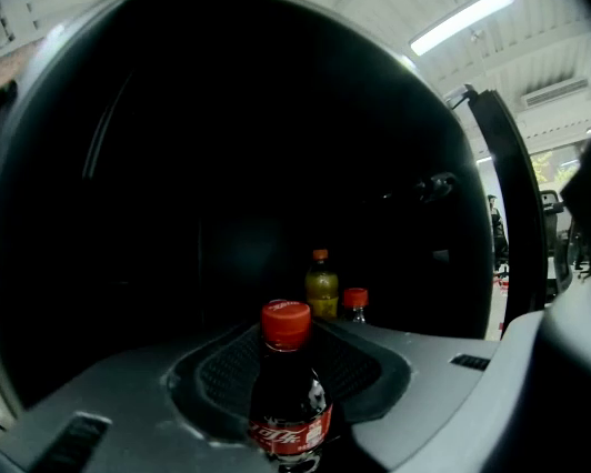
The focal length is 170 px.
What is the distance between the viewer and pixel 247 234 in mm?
311

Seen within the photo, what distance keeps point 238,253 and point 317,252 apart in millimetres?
146

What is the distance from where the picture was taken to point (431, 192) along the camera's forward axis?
158 millimetres

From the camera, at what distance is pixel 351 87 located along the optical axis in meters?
0.103

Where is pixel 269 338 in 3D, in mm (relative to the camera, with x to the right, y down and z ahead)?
(-14, 58, 87)

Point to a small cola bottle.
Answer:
(287, 388)

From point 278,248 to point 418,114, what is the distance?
294mm

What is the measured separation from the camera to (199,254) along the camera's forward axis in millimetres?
275

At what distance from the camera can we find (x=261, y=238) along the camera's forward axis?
12.59 inches

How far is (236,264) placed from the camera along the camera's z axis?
0.299 metres

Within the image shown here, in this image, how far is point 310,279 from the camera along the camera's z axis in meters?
0.291

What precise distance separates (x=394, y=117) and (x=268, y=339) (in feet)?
0.689

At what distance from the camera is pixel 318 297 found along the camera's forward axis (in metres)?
0.280

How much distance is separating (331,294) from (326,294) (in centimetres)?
1.1

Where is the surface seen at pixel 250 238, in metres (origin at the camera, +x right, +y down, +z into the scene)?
(-0.086, 0.003, 0.313)
